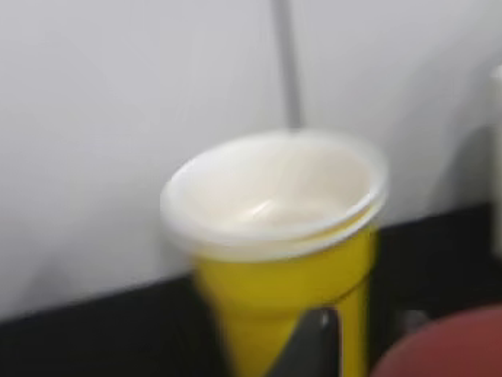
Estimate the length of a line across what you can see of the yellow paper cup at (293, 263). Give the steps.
True size ≈ 6.0 cm
Endpoints: (193, 262), (373, 264)
Size in the image = √((373 − 193)² + (264 − 262)²) = 180 px
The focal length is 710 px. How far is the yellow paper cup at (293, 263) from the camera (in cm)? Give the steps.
Depth = focal length × true size / size in the image = 710 × 6.0 / 180 = 23.7 cm
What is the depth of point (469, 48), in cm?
33.4
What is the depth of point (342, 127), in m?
0.329
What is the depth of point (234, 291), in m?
0.221
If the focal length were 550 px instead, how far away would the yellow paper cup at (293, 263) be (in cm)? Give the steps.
Depth = focal length × true size / size in the image = 550 × 6.0 / 180 = 18.3 cm
